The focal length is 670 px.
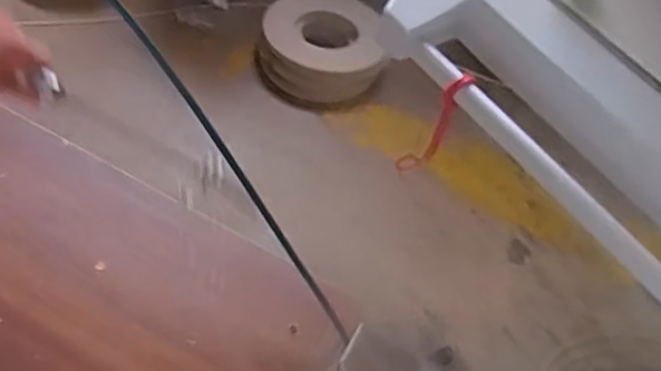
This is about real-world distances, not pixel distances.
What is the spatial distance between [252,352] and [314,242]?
116.3 cm

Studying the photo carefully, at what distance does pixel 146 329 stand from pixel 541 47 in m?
0.48

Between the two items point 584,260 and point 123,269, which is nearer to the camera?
point 123,269

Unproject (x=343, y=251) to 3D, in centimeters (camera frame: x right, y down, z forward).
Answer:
(2.9, 18.3, 188.5)

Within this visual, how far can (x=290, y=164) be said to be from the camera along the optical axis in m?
2.02

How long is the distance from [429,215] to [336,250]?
0.924 feet

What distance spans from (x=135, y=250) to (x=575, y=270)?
148.6 cm

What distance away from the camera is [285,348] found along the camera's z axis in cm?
74.1

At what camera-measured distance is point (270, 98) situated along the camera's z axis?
7.121ft

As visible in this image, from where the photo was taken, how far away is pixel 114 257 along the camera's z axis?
0.76 m

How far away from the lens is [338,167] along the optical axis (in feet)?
6.65

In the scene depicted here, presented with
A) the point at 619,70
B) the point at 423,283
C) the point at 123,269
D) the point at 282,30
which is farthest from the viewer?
the point at 282,30

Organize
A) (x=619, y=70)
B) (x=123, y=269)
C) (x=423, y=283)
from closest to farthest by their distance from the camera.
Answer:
(x=619, y=70) < (x=123, y=269) < (x=423, y=283)

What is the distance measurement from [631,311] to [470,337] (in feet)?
1.47

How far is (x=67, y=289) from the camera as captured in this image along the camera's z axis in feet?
2.39

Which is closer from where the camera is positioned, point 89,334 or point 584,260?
point 89,334

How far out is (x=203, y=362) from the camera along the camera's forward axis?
71.5 centimetres

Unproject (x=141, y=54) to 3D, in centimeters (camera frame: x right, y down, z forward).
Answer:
(-62.7, -43.5, 220.3)

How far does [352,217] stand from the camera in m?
1.94

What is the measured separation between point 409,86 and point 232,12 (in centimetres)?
63.0

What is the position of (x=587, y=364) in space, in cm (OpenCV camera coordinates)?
(63.2, 46.0, 182.8)

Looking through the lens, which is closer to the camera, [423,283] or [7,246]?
[7,246]

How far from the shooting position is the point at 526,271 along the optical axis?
1955 mm
